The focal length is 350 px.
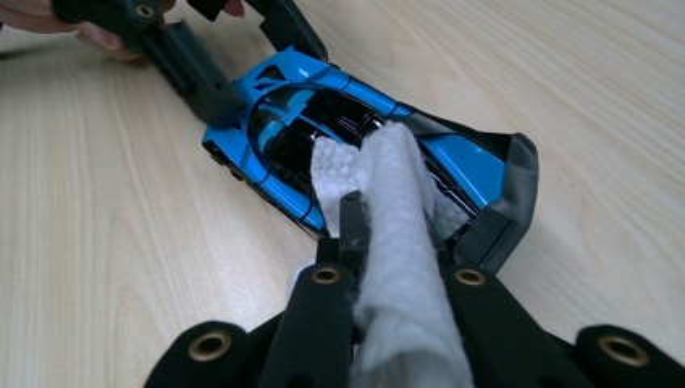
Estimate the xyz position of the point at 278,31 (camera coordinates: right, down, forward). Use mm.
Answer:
(-34, -87, 187)

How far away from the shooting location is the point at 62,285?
15.3cm

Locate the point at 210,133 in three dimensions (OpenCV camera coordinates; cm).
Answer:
(-6.0, -2.8, 16.1)

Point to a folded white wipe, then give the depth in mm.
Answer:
(396, 212), 77 mm

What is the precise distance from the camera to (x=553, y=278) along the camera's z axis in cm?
12.9

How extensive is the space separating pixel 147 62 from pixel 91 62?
0.046 m

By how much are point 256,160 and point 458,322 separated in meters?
0.112

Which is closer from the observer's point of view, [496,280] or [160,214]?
[496,280]

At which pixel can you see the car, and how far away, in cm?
(283,122), 15.2 cm

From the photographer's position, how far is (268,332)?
0.065m

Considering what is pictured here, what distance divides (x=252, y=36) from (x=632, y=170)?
228 mm

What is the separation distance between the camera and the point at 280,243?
151mm

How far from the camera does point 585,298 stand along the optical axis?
0.124m

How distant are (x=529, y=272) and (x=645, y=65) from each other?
0.452 feet

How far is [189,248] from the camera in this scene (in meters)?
0.156

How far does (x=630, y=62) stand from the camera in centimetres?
18.2

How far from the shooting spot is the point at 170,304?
0.142m

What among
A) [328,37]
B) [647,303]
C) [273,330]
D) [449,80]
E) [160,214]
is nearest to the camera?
[273,330]

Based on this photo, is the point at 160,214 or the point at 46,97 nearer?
the point at 160,214
